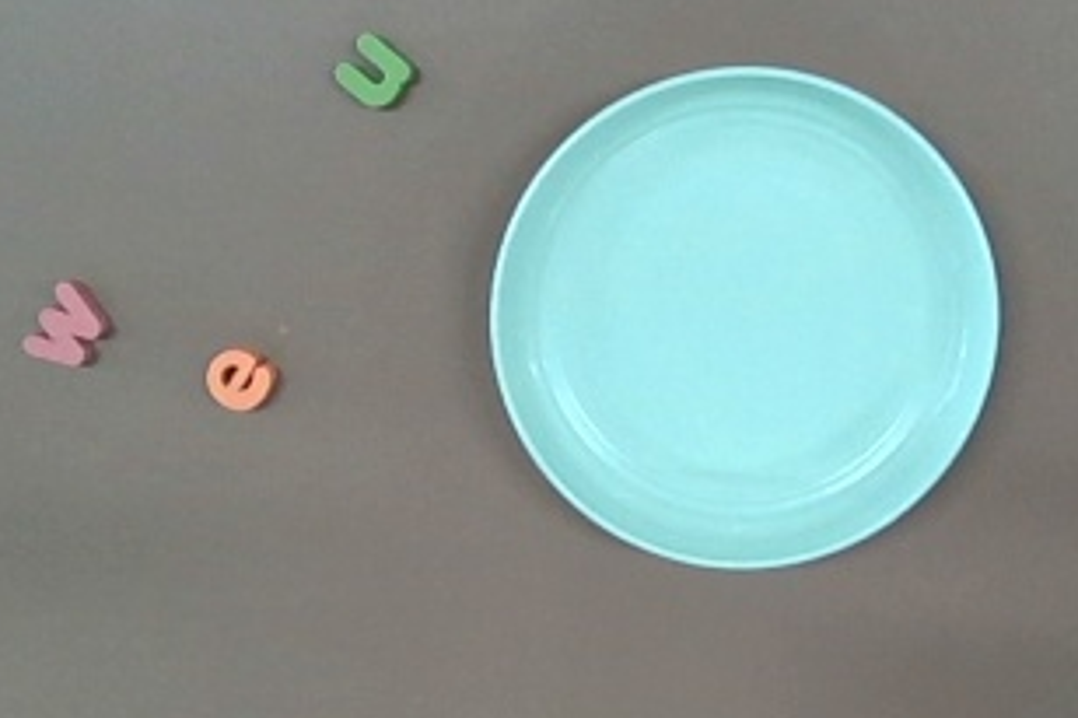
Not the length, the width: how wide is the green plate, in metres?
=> 0.20 meters
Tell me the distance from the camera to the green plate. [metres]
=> 0.55 meters
